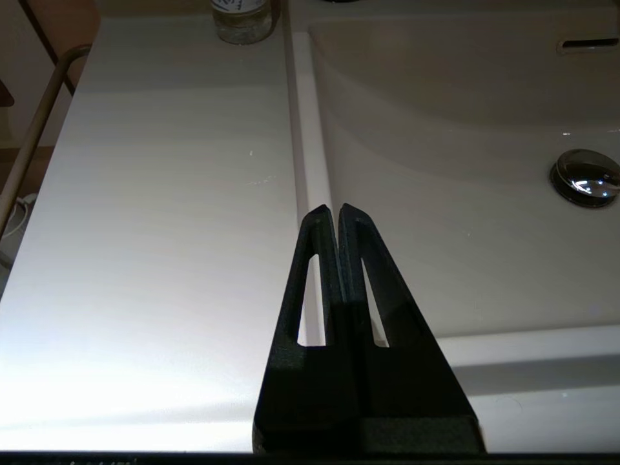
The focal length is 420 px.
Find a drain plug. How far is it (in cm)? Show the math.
Location: (588, 179)
Edges: (559, 157), (615, 198)
Apparent span = sqrt((615 - 559)^2 + (198 - 157)^2) = 69 px
Actual span ≈ 6.6 cm
Distance = focal length * actual span / apparent span = 420 * 6.6 / 69 = 40.2 cm
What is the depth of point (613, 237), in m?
0.384
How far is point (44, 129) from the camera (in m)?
0.443
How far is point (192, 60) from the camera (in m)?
0.458
